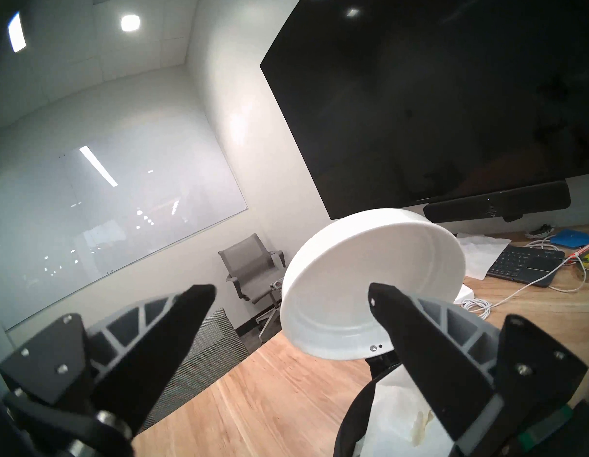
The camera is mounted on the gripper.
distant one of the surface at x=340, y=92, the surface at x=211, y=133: the surface at x=211, y=133
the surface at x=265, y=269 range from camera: 243cm
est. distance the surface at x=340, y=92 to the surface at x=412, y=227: 90cm
